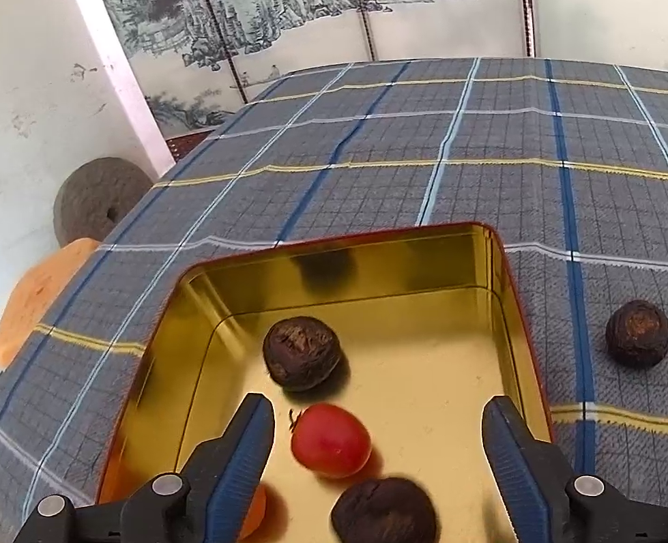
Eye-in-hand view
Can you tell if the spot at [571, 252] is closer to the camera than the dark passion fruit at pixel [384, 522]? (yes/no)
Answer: No
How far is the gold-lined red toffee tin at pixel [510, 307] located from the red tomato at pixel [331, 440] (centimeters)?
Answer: 9.3 centimeters
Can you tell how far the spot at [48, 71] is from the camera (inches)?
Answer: 46.0 inches
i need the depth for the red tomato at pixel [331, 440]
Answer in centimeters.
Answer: 15.9 centimeters
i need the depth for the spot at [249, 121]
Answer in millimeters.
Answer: 537 millimeters
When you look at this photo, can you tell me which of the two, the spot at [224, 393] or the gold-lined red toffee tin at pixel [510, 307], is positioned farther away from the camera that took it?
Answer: The spot at [224, 393]
